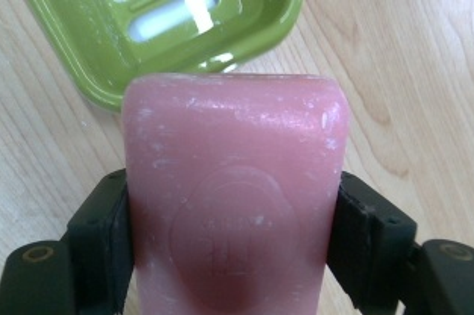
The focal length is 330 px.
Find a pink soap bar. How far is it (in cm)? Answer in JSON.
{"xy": [233, 137], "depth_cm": 6.8}
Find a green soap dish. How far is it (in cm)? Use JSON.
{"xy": [120, 40], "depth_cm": 13.0}
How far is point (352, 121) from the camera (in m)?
0.17
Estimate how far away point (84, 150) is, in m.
0.16
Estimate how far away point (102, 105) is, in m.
0.12
